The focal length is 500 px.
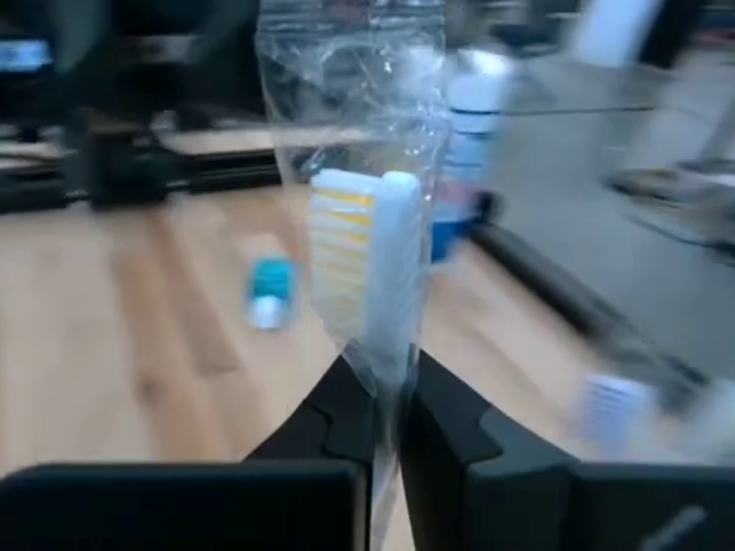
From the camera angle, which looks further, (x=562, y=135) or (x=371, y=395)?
(x=562, y=135)

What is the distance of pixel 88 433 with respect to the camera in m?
0.323

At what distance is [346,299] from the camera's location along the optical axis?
8.8cm

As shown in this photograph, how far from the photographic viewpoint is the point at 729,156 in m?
3.555

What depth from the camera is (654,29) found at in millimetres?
4884

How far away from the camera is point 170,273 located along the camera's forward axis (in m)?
0.475

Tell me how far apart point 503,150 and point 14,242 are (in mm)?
3489

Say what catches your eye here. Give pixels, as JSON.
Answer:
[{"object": "clear wrapper", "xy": [366, 276]}]

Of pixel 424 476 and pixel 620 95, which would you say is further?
pixel 620 95

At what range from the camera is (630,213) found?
10.053 feet

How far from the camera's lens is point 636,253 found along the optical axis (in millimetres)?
2659

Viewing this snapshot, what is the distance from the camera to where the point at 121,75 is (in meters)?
0.198

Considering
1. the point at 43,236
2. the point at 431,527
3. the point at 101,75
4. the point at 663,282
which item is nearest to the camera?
the point at 431,527

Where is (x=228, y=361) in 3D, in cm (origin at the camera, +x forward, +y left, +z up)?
(39.8, 11.3, -7.0)

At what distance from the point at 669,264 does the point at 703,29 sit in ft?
10.981

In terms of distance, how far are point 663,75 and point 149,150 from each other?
5.651m

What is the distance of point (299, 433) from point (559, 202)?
3208 millimetres

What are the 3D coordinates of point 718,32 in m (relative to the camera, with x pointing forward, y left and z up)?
(4.634, -3.131, 2.170)
